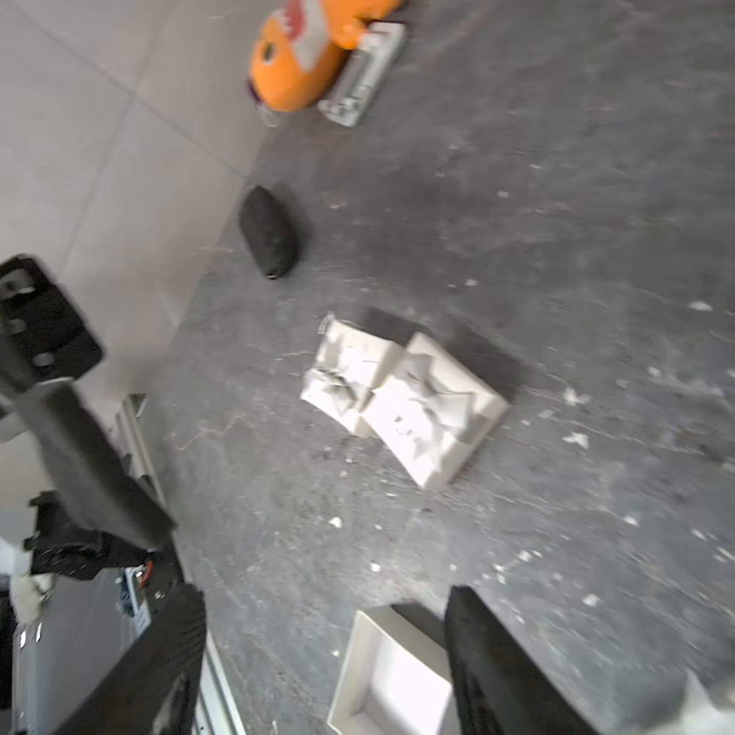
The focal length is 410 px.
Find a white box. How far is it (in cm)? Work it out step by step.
Pixel: (451, 381)
Opposite edges: (385, 380), (473, 450)
Span in pixels = sqrt((473 - 385)**2 + (450 - 380)**2) = 112 px
Real span ~ 7.5 cm
Distance from the camera = focal length * real span / span in pixels = 410 * 7.5 / 112 = 27.5 cm
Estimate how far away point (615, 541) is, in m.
0.218
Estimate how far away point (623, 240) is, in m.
0.252
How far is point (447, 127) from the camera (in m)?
0.378
